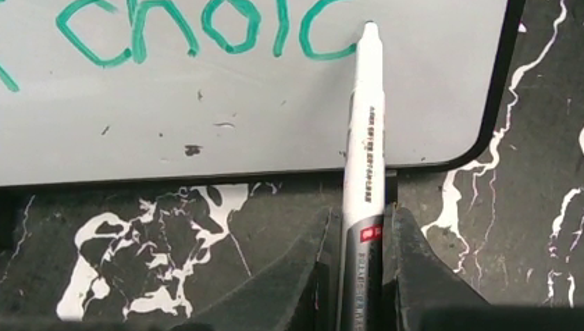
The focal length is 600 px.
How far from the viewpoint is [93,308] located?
0.27 m

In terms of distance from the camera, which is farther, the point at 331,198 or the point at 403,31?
the point at 331,198

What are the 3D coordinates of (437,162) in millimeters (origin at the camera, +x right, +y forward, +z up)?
(61, 245, 1)

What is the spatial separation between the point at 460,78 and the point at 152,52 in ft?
0.35

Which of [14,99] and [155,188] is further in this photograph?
[155,188]

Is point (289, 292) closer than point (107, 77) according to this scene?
Yes

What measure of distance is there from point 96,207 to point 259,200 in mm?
68

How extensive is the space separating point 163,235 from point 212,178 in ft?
0.12

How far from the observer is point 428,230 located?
0.872 feet

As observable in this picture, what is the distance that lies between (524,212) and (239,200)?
0.423ft

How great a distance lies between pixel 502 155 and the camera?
0.27 metres

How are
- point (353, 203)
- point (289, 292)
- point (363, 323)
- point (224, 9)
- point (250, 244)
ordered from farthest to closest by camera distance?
point (250, 244) → point (224, 9) → point (353, 203) → point (363, 323) → point (289, 292)

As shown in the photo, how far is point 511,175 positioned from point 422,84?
0.08m

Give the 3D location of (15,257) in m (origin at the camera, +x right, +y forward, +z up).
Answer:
(-0.112, 0.271, -0.038)

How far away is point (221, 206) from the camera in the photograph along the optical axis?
10.67 inches

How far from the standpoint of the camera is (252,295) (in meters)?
0.10

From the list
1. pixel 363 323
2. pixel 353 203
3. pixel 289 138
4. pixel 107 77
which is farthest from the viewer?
pixel 289 138

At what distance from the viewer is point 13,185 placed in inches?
9.90

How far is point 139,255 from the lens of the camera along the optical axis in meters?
0.27

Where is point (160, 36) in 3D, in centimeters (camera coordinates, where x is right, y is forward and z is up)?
(-4.1, 19.9, 4.1)

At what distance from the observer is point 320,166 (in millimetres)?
246

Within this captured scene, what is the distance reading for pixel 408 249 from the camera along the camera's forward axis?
0.12m
